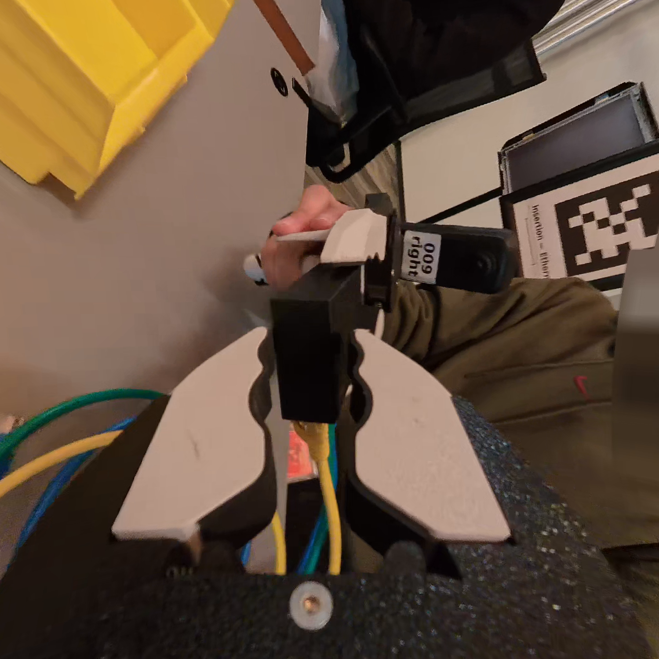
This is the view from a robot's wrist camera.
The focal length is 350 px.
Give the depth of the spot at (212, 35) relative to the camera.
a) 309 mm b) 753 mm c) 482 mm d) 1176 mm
a) 309 mm
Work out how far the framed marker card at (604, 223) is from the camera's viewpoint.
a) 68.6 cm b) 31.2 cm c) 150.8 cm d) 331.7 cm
a) 68.6 cm
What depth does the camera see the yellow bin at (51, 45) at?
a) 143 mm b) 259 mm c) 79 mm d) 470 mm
a) 143 mm
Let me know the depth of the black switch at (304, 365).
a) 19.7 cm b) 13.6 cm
b) 13.6 cm
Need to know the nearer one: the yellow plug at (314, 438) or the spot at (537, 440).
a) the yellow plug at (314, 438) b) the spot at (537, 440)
a) the yellow plug at (314, 438)
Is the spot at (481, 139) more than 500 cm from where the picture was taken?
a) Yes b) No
b) No
